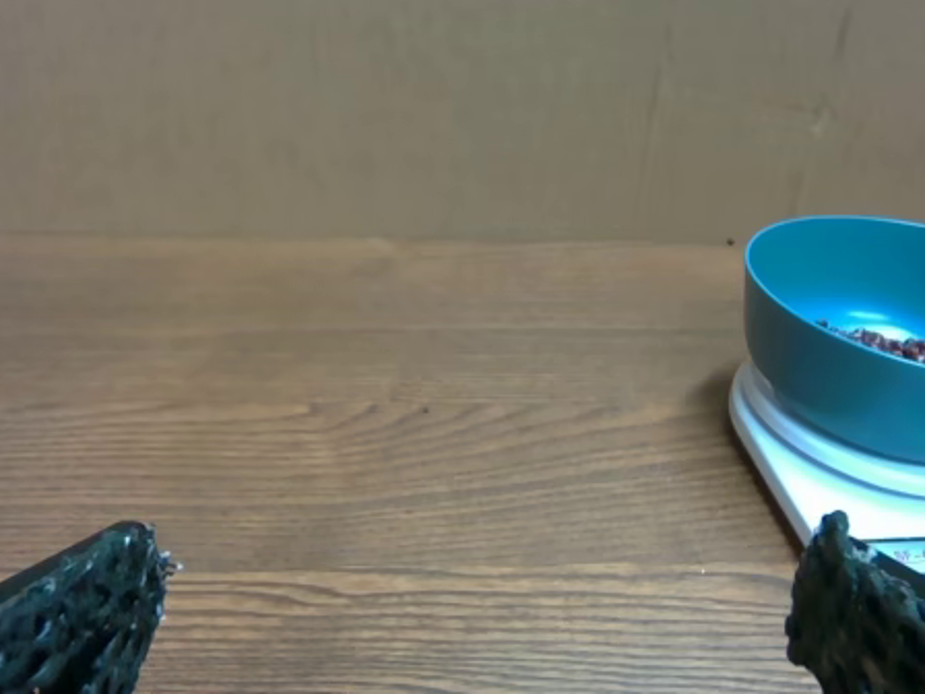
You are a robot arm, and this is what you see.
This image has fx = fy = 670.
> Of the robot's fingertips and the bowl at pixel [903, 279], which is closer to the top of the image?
the bowl at pixel [903, 279]
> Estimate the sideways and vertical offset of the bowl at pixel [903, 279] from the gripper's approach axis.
right by 0.248 m; down by 0.080 m
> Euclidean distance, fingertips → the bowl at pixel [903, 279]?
0.399 m
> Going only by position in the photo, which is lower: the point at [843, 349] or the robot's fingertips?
the robot's fingertips
